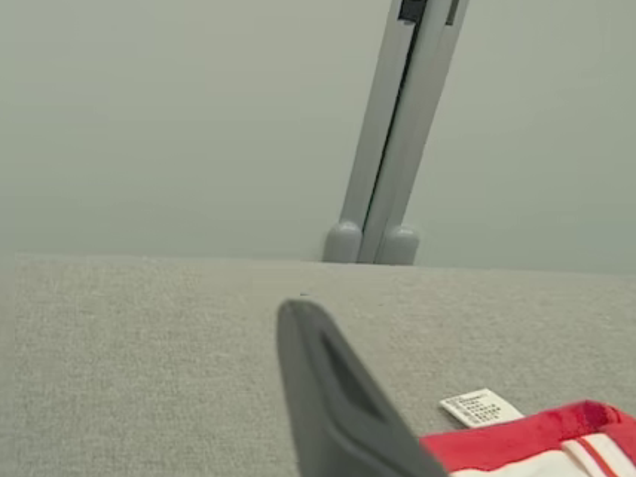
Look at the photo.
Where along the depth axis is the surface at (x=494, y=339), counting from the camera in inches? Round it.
~17 in

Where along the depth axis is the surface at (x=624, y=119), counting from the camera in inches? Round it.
~36 in

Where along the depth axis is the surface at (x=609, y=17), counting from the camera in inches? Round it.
~33 in

